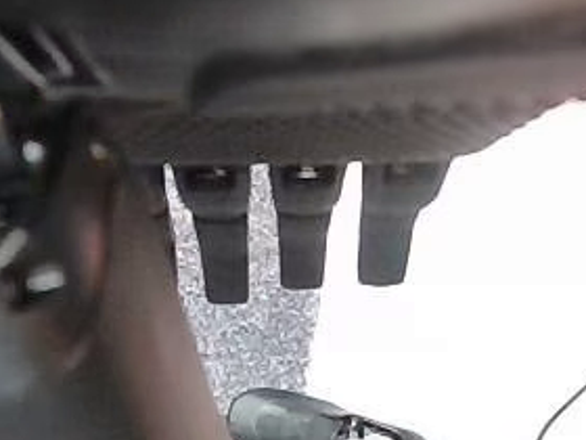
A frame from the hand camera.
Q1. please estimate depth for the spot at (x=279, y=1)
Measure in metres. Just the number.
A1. 0.053

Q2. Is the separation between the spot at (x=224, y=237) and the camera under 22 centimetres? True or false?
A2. True

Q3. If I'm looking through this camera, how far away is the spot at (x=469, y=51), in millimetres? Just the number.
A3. 58

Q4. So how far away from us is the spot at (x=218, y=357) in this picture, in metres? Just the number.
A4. 0.607

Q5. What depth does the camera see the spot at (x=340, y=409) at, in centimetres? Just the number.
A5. 56.2

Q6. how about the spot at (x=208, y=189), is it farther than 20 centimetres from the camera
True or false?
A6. False

